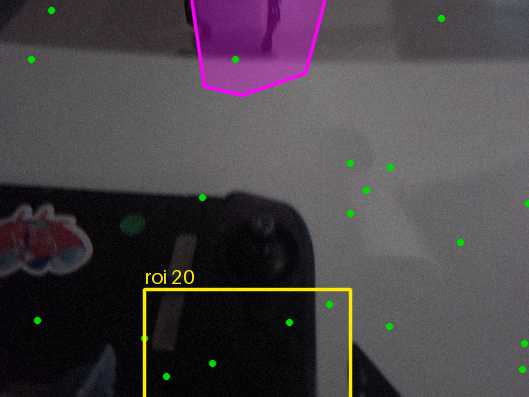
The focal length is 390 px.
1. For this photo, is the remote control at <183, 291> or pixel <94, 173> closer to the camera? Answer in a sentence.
Between the remote control at <183, 291> and pixel <94, 173>, the lens is nearest to the remote control at <183, 291>.
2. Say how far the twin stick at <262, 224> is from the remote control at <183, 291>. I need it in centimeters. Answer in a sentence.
The real-world distance between the twin stick at <262, 224> and the remote control at <183, 291> is approximately 3.7 centimetres.
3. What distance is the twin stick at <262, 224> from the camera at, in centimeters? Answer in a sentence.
The z-distance from the camera to the twin stick at <262, 224> is 14.5 centimetres.
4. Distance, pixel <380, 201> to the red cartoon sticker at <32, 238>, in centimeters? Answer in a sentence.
The distance separating pixel <380, 201> and the red cartoon sticker at <32, 238> is roughly 15.9 centimetres.
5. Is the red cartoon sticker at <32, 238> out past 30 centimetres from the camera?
no
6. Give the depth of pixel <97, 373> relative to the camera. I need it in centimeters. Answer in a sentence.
From the viewpoint of this photo, pixel <97, 373> is 8.7 centimetres away.
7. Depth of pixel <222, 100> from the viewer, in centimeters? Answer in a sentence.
Pixel <222, 100> lies at roughly 24.6 centimetres from the camera.
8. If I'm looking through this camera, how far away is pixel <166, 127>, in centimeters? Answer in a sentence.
Pixel <166, 127> sits 23.1 centimetres from the camera.
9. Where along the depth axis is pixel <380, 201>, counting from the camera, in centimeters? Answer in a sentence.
The camera is separated from pixel <380, 201> by 20.2 centimetres.
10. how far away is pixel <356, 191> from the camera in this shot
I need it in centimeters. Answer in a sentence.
Pixel <356, 191> lies at roughly 20.5 centimetres from the camera.
